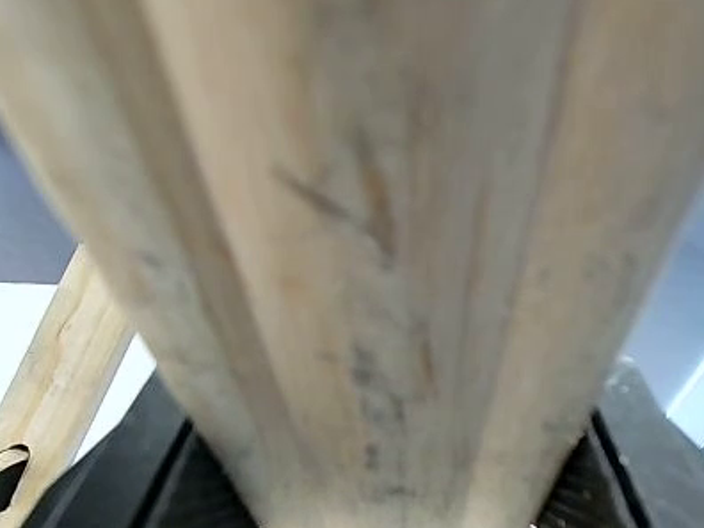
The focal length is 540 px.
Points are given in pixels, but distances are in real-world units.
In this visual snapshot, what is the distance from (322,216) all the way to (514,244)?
0.61 inches

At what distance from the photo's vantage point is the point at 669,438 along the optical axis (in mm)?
57

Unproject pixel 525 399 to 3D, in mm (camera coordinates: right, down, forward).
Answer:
(18, 14, 54)

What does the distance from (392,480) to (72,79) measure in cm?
5.0

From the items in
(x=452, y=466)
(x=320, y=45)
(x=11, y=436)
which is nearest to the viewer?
(x=320, y=45)

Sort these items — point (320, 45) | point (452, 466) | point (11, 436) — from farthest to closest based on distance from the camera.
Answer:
point (11, 436) > point (452, 466) > point (320, 45)

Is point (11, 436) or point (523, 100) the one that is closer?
point (523, 100)

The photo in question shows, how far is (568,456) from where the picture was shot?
6.3cm

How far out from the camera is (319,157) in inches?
1.56

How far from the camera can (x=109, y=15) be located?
0.121 ft

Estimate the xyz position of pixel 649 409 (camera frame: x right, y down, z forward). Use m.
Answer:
(0.036, 0.018, 0.061)

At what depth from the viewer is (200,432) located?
2.53 inches

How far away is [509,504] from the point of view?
66 millimetres

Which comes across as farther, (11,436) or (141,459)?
(11,436)

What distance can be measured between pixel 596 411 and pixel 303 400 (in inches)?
1.39

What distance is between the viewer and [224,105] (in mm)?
39

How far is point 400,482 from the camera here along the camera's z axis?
0.205 ft

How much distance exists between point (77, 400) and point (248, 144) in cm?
26.1

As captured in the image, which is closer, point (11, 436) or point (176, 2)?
point (176, 2)

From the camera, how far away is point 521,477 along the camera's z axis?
6.2 centimetres

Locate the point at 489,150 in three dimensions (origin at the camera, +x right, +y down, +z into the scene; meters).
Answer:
(0.010, -0.008, 0.038)

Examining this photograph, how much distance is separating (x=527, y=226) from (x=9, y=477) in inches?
11.27
